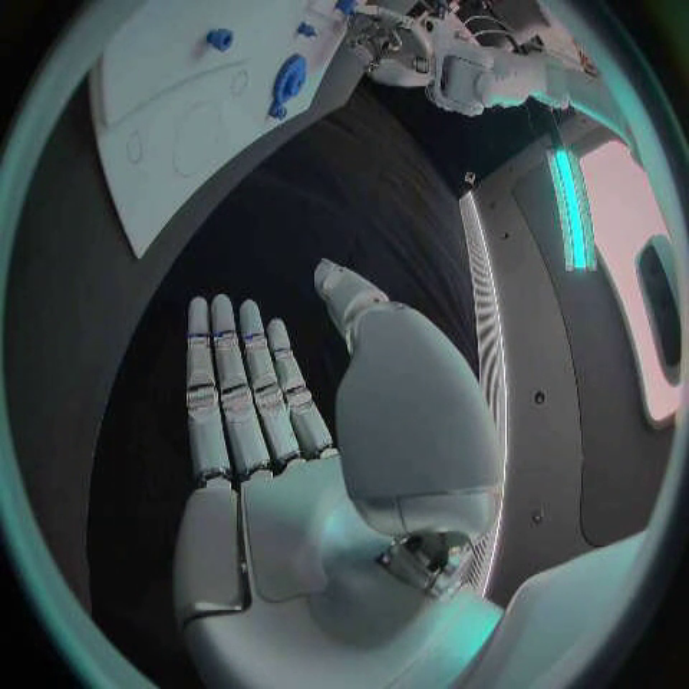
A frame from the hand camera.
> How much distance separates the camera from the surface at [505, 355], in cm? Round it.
135 centimeters
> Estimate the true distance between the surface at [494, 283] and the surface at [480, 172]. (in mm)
1486 millimeters
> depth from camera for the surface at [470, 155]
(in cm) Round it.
177 centimeters
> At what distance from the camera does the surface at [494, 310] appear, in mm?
1571 millimeters
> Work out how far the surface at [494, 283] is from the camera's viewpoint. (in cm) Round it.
162 centimeters
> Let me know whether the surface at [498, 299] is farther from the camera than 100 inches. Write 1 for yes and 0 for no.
0
